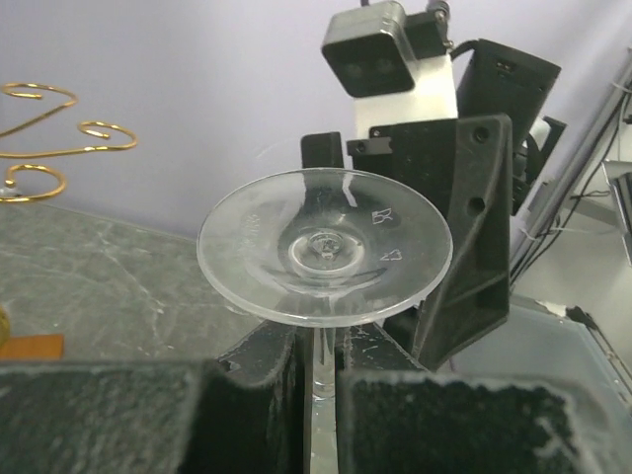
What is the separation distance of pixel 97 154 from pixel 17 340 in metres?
0.397

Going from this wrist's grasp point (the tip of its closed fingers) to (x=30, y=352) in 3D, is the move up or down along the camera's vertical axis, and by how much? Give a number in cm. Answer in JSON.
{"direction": "down", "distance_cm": 12.0}

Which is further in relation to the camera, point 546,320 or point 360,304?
point 546,320

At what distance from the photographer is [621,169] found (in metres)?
0.642

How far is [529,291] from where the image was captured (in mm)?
1075

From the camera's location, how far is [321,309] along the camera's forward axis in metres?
0.100

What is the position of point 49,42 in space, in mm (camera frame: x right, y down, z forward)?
(-434, -318, 729)

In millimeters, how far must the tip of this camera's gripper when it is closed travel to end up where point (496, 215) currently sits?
88

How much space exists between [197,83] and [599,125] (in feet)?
2.246

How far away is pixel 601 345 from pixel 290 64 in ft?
2.827

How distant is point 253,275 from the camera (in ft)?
0.364

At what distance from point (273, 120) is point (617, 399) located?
2.658 feet

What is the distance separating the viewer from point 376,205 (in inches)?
5.25

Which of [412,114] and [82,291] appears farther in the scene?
[82,291]

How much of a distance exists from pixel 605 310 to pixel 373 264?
127.9 centimetres

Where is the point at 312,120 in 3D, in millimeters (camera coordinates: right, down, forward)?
(-4, -203, 751)

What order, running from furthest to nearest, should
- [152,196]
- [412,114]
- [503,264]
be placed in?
1. [152,196]
2. [412,114]
3. [503,264]

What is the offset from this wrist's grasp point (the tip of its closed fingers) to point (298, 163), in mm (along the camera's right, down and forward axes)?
(-36, -154, 644)

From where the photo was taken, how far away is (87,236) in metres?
0.775

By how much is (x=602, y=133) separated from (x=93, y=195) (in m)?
0.944

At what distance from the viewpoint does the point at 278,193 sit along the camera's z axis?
0.444 ft

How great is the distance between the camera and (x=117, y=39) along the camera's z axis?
0.716 meters

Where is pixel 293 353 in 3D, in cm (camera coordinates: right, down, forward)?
(-0.4, 2.4, 8.8)

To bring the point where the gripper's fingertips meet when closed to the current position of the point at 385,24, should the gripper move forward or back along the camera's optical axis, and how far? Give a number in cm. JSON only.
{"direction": "forward", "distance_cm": 4.8}

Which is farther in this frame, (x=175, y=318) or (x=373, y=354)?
(x=175, y=318)

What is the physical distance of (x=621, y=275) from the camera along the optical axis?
41.41 inches

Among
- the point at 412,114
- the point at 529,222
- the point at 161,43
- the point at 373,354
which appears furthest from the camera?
the point at 529,222
